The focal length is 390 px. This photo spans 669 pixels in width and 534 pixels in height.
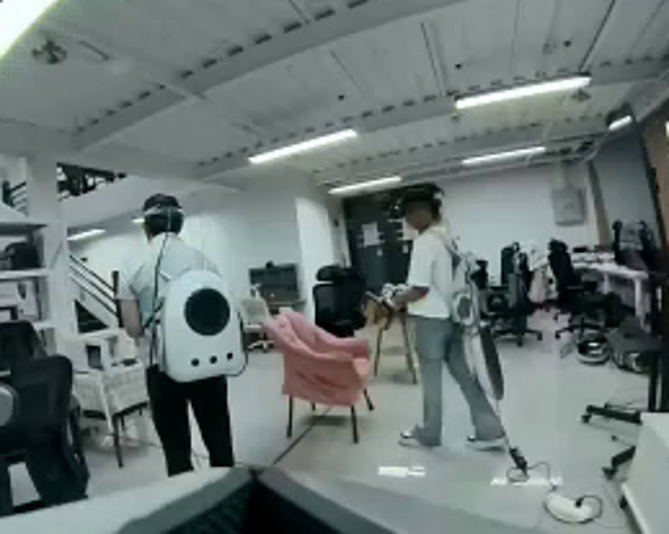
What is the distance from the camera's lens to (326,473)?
6.960ft

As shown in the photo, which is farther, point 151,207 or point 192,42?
point 192,42

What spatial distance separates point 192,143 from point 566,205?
5.342 meters

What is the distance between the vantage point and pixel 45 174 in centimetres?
302.1

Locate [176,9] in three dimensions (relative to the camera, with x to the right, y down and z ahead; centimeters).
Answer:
(-93.5, -167.5, 210.0)

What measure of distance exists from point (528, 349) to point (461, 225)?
2342 millimetres

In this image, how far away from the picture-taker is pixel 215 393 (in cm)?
169.8

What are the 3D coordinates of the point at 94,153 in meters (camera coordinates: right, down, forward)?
(-2.536, -1.269, 3.599)

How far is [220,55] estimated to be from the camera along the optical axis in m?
2.725

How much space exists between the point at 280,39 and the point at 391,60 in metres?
1.166

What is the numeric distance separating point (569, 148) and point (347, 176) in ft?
10.996

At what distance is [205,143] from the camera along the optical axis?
4.404 metres

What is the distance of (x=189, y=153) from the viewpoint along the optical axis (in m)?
4.647

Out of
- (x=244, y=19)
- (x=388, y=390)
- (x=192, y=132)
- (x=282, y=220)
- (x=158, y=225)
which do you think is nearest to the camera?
(x=158, y=225)

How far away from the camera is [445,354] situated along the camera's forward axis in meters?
2.334

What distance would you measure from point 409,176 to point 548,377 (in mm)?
3646

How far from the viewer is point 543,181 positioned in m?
5.744

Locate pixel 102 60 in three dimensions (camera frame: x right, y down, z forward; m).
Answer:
(-1.416, -1.348, 2.028)

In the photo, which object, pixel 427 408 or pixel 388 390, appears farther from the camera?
pixel 388 390

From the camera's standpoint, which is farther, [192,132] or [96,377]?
[192,132]

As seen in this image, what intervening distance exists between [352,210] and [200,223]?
2.346 metres

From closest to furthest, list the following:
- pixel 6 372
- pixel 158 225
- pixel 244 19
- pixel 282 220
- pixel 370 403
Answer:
pixel 6 372, pixel 158 225, pixel 244 19, pixel 370 403, pixel 282 220

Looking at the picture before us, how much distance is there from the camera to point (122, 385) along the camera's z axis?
2.278m
